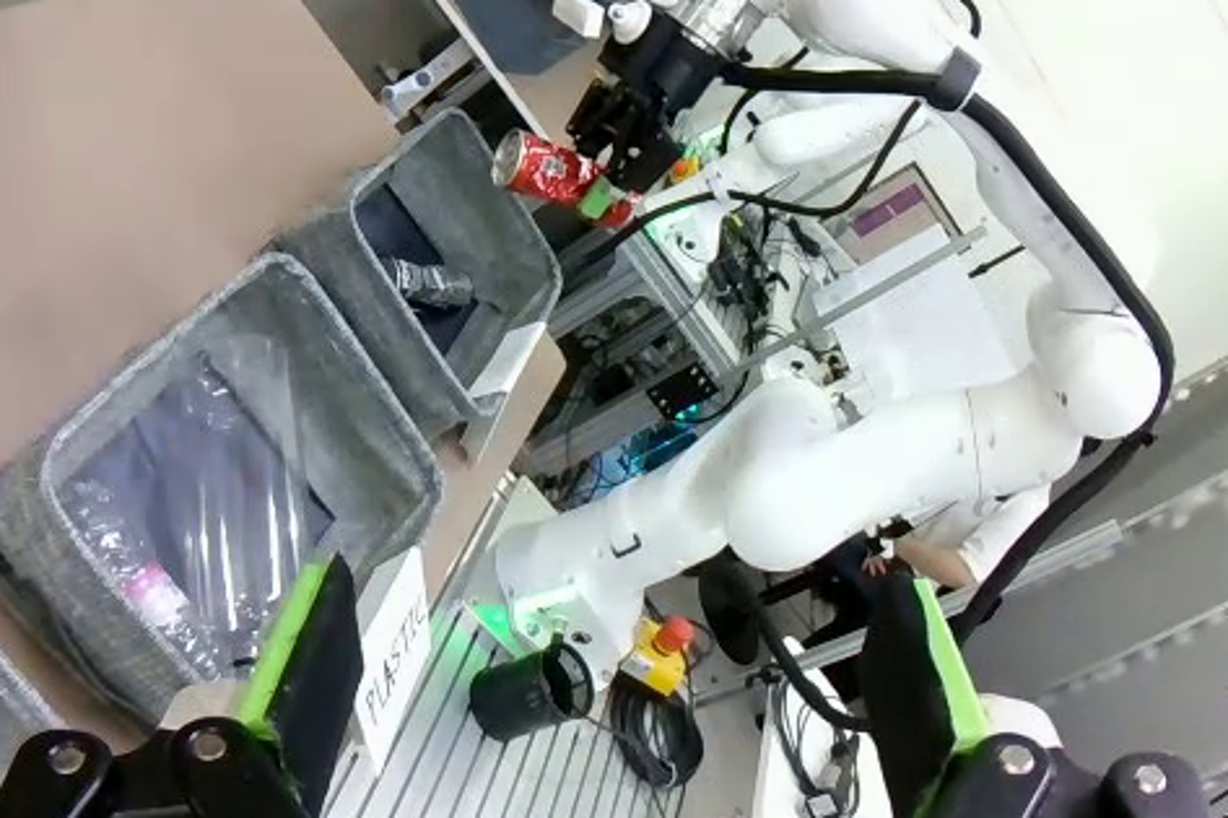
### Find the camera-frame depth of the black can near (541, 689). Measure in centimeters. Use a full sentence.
Seen from the camera, the black can near (541, 689) lies at a depth of 89.3cm.

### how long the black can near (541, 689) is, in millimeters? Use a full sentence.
The true length of the black can near (541, 689), not its pixel size, is 124mm.

